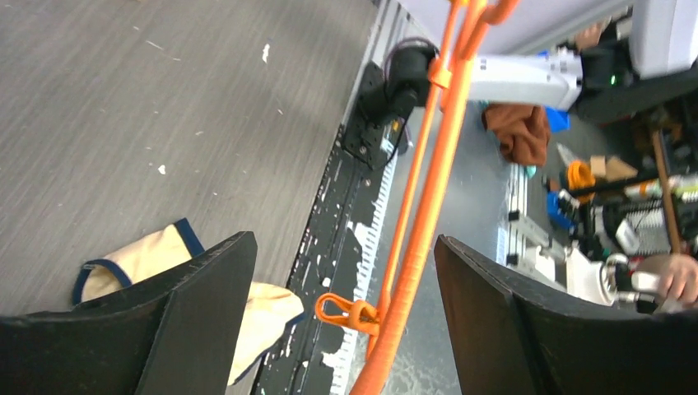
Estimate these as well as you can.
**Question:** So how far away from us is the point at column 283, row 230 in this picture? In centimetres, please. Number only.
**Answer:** 47.4

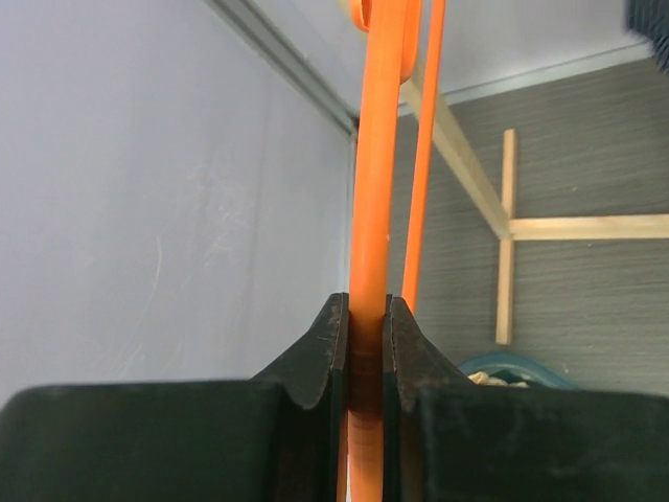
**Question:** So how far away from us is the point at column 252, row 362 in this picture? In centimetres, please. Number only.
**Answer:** 51.0

